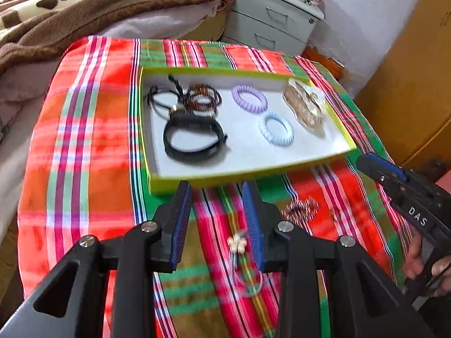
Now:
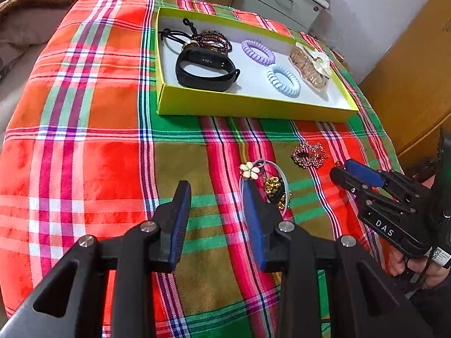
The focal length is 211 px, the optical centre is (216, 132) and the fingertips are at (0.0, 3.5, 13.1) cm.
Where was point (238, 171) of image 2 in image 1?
[227, 242]
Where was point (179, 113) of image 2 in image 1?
[170, 191]
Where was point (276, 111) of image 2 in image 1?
[267, 171]
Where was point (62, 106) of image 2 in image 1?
[63, 192]
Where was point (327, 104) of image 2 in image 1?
[323, 147]
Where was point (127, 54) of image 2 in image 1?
[116, 126]
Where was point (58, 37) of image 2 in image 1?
[48, 109]
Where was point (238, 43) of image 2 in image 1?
[228, 90]
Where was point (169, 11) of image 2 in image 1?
[153, 69]
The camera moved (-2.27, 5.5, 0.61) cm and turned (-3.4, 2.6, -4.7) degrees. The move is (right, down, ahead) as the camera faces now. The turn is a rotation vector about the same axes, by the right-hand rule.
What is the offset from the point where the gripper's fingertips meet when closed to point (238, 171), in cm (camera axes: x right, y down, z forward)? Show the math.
Same point in image 1: (227, 242)
Lens distortion: too large to triangulate
Depth ≈ 17.1 cm
Right of the camera = (x - centre x) × depth / focal length = (238 - 216) × 17.1 / 211 = 1.8 cm
Down from the camera = (y - centre y) × depth / focal length = (171 - 132) × 17.1 / 211 = 3.2 cm
Offset = (right, down, depth) - fingertips = (1.8, 3.2, 17.1) - (0.0, 3.5, 13.1) = (1.8, -0.3, 4.0) cm
Between the fingers? no
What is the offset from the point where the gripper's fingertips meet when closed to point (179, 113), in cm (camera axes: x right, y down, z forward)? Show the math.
Same point in image 1: (170, 191)
Lens distortion: small
Corrected for the turn = (170, 191) rotated by (3.4, -2.6, 4.7) degrees = (156, 174)
Parallax in y = 174 - 113 = 61 px
Pixels from centre = 174 - 132 = 42 px
Depth = (focal length × move down - pixels from centre × move ahead) / parallax = (211 × 5.5 - 42 × 0.61) / 61 = (1160.5 - 25.62) / 61 = 1134.88 / 61 = 18.6 cm
Right of the camera = (x - centre x) × depth / focal length = (179 - 216) × 18.6 / 211 = -3.3 cm
Down from the camera = (y - centre y) × depth / focal length = (113 - 132) × 18.6 / 211 = -1.7 cm
Offset = (right, down, depth) - fingertips = (-3.3, -1.7, 18.6) - (0.0, 3.5, 13.1) = (-3.3, -5.2, 5.5) cm
Between the fingers? no
